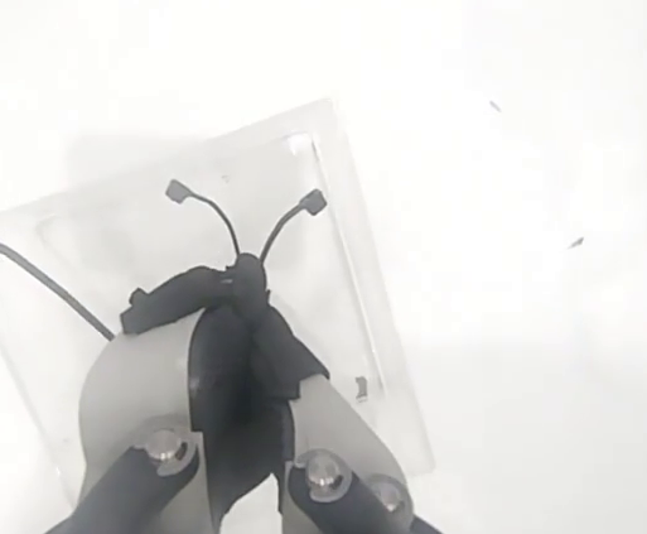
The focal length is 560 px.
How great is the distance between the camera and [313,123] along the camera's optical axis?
0.168m

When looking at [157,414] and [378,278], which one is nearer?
[157,414]

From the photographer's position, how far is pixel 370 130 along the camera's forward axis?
0.170m

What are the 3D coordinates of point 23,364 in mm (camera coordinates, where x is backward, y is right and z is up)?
(-166, -97, -32)

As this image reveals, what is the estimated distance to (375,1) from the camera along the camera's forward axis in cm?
16.6

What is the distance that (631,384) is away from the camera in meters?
0.191

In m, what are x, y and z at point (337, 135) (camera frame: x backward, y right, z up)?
(-0.169, 0.002, 0.036)

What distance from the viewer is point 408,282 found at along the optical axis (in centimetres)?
17.8

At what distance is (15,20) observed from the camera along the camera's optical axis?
154 millimetres

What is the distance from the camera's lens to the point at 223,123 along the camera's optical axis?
0.165 m

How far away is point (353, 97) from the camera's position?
168 mm

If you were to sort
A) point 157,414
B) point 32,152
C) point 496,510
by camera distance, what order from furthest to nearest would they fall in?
point 496,510 > point 32,152 > point 157,414

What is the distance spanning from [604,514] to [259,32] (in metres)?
0.190

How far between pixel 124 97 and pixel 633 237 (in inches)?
6.13

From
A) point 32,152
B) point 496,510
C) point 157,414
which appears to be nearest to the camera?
point 157,414

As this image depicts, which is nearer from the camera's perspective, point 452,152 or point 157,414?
point 157,414

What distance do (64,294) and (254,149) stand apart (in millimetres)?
73

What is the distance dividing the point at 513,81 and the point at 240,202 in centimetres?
8.4

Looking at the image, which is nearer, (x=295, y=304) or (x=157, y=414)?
(x=157, y=414)

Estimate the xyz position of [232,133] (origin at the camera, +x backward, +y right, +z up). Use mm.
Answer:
(-165, -28, 37)

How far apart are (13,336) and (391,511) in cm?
13.6

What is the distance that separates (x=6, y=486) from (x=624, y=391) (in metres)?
0.206

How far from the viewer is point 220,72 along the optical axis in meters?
0.163
